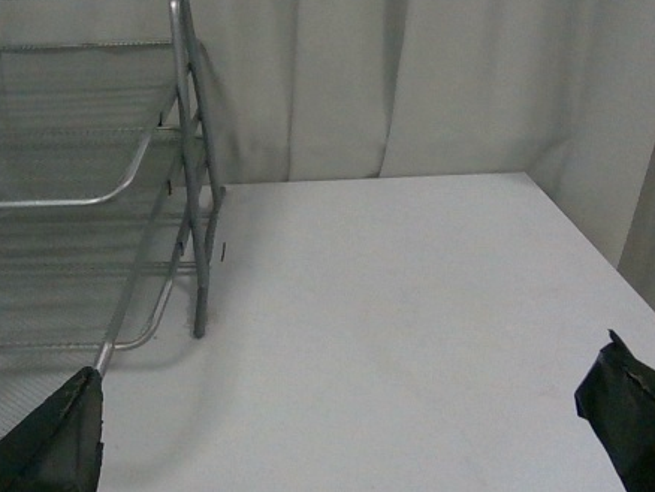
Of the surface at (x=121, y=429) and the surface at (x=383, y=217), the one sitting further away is the surface at (x=383, y=217).
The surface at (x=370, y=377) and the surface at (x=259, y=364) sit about 8.9 cm from each other.
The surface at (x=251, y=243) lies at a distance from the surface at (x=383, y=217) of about 15.5 cm.
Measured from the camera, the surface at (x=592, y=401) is 10.4 cm away.
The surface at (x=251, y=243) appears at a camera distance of 63.2 cm.
